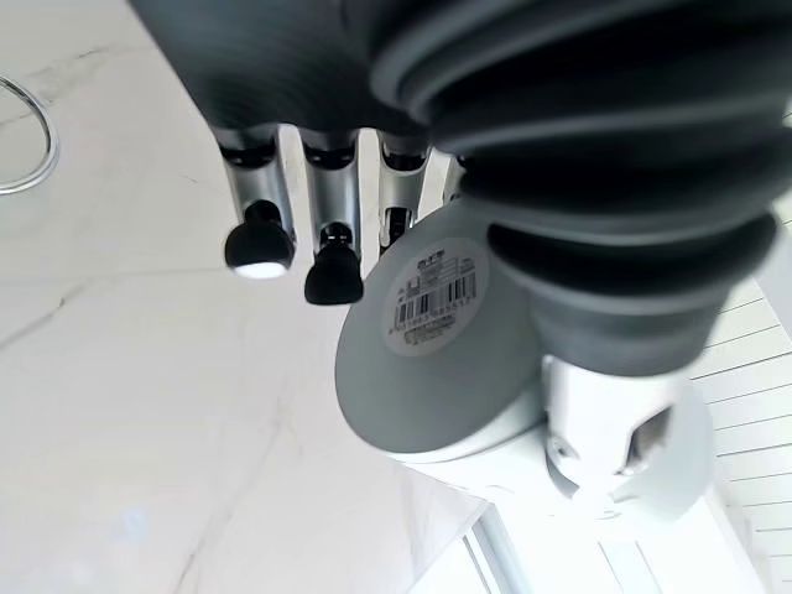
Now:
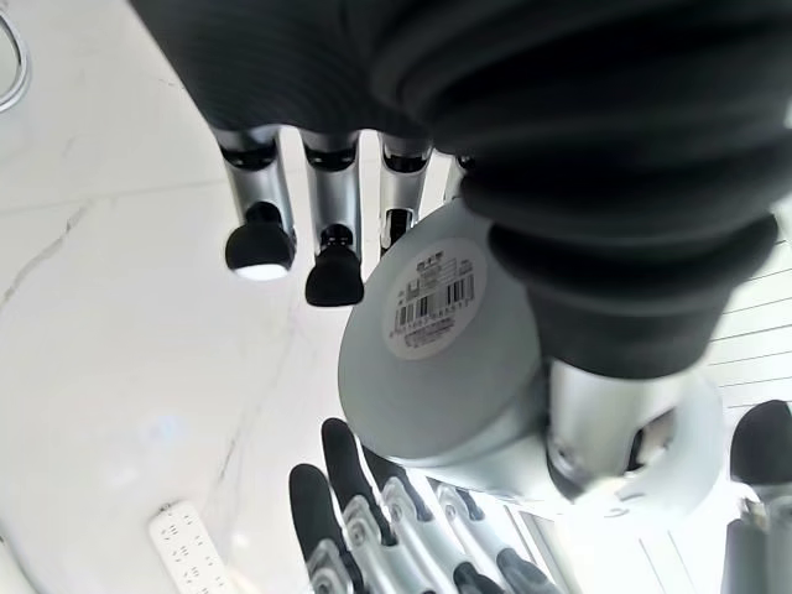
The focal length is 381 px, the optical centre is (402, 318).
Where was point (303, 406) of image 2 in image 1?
[278, 509]
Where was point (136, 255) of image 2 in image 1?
[126, 335]
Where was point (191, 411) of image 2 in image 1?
[150, 513]
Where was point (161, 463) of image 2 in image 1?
[104, 577]
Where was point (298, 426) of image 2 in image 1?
[269, 534]
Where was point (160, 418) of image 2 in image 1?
[113, 521]
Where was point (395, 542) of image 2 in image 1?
out of view
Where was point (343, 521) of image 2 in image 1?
out of view
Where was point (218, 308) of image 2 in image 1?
[202, 394]
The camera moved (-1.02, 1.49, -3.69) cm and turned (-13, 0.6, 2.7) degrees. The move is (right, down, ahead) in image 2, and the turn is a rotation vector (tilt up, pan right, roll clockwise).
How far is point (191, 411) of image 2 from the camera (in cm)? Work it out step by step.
Match in image 1: (150, 513)
Lens distortion: small
Without the rotation = (150, 513) rotated by (13, -0.6, -2.7) degrees = (173, 425)
Shift in x = 173 - 191 = -18 px
Pixels from centre = 173 - 402 = -229 px
Depth = (focal length * move right - pixels from centre * move ahead) / shift = (381 * (-1.02) - (-229) * (-3.69)) / (-18) = (-388.62 - 845.01) / (-18) = -1233.63 / (-18) = 68.5 cm
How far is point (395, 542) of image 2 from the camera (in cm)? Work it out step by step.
Match in image 1: out of view, so can't triangulate
Estimated depth: about 13.4 cm
